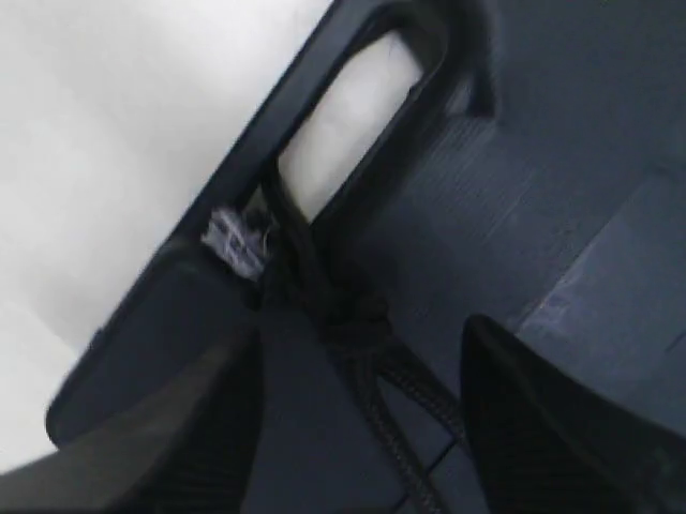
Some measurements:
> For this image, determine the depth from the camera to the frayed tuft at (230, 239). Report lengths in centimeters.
15.9cm.
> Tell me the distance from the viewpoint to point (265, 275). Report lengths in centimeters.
16.0cm.
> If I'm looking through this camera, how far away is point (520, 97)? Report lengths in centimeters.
15.4cm.
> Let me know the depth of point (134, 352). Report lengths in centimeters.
16.1cm.
